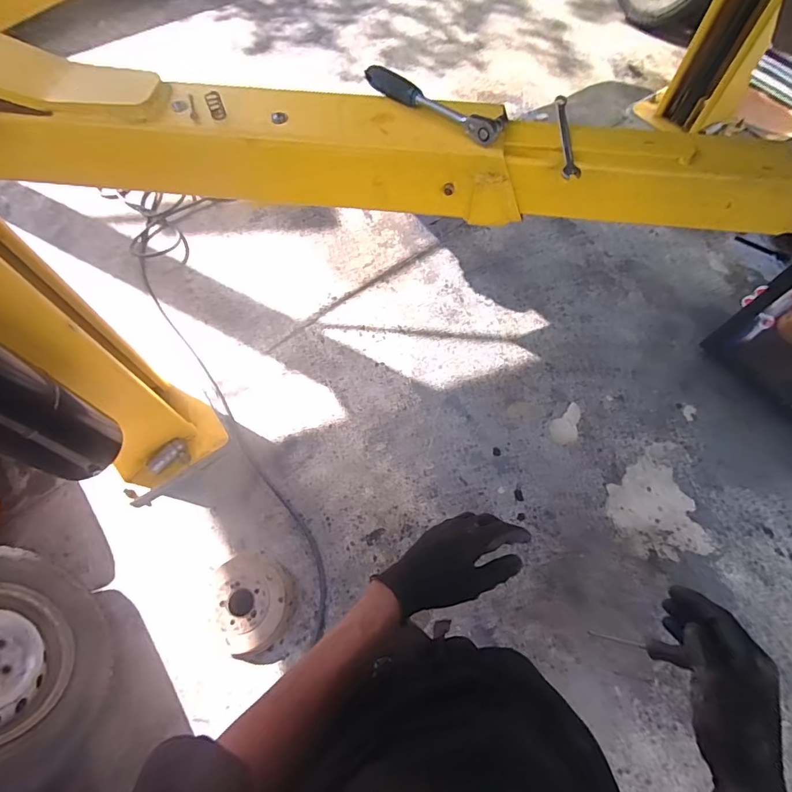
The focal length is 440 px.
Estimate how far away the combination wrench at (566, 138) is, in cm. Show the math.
Edges: (562, 95), (572, 178)
True span across the line of sight ≈ 10.0 cm
Span in the image = √((572 − 562)² + (178 − 95)²) = 84 px
Depth = focal length × true span ÷ span in the image = 440 × 10.0 ÷ 84 = 52.4 cm
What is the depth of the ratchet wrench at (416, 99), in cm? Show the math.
Edges: (365, 78), (503, 131)
True span across the line of sight ≈ 17.5 cm
Span in the image = √((503 − 365)² + (131 − 78)²) = 148 px
Depth = focal length × true span ÷ span in the image = 440 × 17.5 ÷ 148 = 52.0 cm
